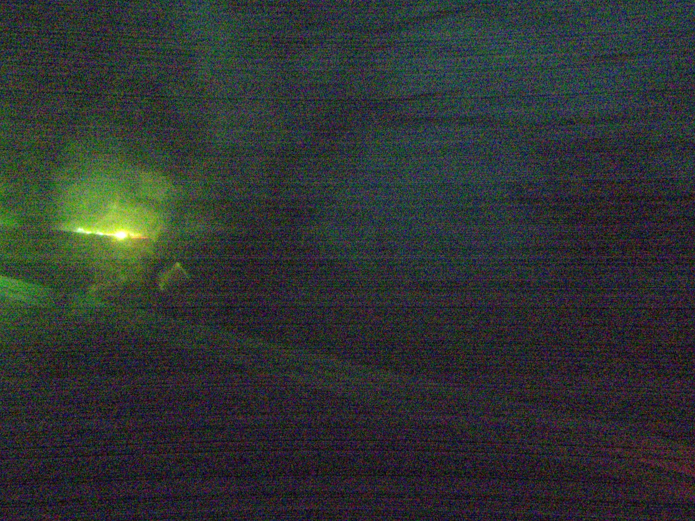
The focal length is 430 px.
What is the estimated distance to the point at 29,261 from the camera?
461 inches

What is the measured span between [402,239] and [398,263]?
1.84 meters

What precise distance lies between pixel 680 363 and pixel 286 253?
6.53 metres

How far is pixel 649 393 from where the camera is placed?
329cm

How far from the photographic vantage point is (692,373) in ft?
10.9

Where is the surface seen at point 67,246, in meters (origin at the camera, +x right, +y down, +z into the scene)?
(-8.20, -0.39, 12.30)

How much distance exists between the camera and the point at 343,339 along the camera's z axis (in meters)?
19.8

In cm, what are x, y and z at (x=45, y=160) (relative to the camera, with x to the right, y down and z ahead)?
(-864, -275, 1210)

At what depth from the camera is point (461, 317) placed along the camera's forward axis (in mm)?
45625

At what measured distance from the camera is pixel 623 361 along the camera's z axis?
3730mm

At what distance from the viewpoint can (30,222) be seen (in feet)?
39.6

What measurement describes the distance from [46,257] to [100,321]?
780cm

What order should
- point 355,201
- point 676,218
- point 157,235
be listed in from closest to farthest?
point 676,218
point 355,201
point 157,235

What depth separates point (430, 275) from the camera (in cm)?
536

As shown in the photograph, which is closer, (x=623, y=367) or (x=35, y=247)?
(x=623, y=367)

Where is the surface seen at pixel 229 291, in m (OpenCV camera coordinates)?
(-2.09, 0.53, 7.50)

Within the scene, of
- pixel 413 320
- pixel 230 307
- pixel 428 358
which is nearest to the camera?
pixel 230 307

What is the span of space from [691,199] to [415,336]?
21556 mm

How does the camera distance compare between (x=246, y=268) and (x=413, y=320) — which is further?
(x=413, y=320)

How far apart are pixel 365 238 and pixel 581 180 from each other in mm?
4503

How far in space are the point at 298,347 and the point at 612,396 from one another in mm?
12054

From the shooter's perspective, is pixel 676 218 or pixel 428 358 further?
pixel 428 358

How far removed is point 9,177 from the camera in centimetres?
1085
